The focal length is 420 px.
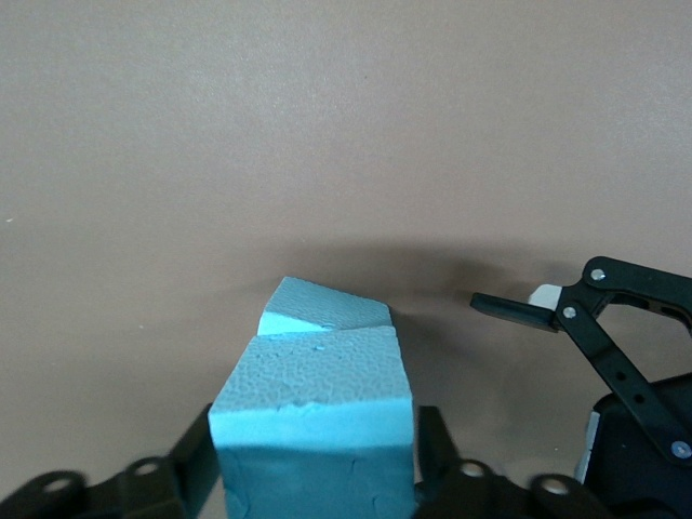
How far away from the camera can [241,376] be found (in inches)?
5.52

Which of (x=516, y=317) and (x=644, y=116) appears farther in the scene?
(x=644, y=116)

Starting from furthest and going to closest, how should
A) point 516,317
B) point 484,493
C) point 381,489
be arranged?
point 516,317, point 381,489, point 484,493

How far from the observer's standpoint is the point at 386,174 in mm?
218

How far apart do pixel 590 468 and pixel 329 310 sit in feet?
0.384

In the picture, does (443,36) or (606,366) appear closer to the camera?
(606,366)

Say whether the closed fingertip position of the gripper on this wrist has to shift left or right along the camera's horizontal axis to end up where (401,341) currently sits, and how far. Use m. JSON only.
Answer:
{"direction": "right", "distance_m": 0.040}

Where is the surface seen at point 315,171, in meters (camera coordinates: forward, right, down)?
(0.218, -0.018, -0.048)

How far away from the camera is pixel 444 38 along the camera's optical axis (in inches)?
8.03

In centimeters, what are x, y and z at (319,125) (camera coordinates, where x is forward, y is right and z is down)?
(21.3, -1.5, -7.0)

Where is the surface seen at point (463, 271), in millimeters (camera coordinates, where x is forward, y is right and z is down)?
(231, 63, 4)

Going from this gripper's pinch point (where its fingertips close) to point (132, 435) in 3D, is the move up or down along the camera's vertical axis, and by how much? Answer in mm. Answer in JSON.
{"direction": "down", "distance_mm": 41}

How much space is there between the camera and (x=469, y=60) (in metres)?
0.207

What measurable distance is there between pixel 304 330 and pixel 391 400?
0.066 meters

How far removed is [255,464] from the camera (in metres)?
0.121

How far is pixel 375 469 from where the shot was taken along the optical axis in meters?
0.120

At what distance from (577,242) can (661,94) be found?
8.3 centimetres

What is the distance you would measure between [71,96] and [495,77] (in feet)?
0.697

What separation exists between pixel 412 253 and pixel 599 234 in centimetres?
10.3

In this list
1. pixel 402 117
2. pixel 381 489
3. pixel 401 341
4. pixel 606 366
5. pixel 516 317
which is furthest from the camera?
pixel 401 341

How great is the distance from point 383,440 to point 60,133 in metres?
0.217

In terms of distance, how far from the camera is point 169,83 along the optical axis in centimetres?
20.7

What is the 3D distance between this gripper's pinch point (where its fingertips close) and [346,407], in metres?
0.052

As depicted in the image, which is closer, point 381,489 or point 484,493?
point 484,493

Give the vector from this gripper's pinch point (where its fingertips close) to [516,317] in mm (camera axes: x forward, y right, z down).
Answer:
(26, 86, -38)

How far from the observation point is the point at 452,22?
20.2 cm

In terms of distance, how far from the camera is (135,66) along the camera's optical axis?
205mm
